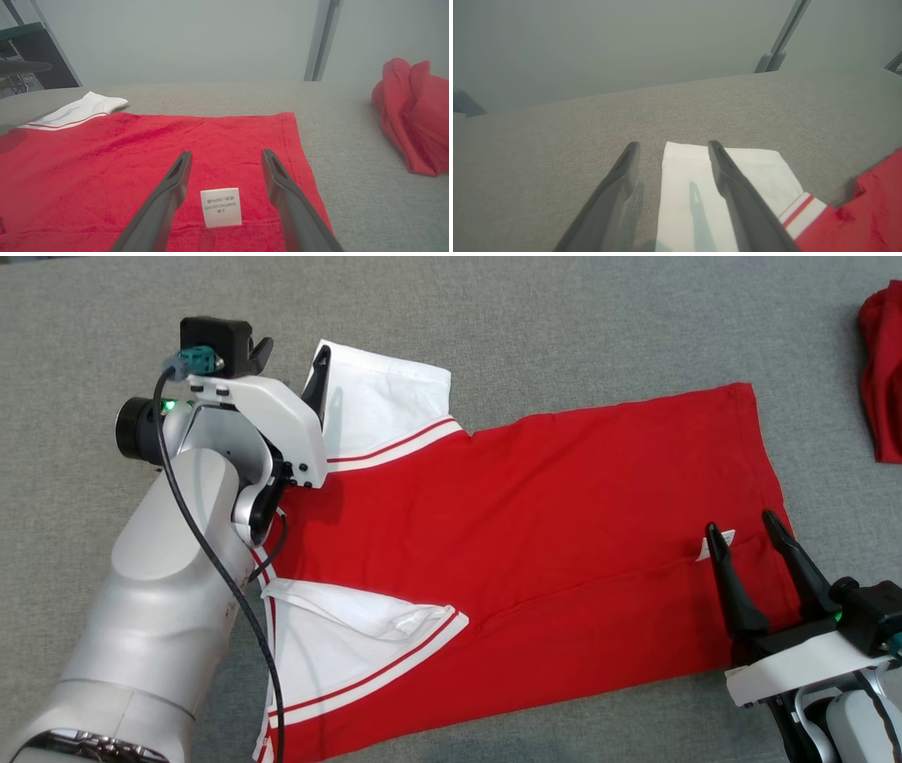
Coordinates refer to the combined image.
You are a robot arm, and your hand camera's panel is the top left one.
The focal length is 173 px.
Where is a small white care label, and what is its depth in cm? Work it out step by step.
Position in the image: (221, 207)
Endpoints: (202, 209), (240, 205)
Span in pixels = sqrt((240 - 202)**2 + (209 - 205)**2) = 38 px
Physical span ~ 2.6 cm
Distance from the camera = focal length * physical span / span in pixels = 173 * 2.6 / 38 = 11.8 cm
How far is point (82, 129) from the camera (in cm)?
22.3
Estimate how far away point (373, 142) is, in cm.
19.4
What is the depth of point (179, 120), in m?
0.227
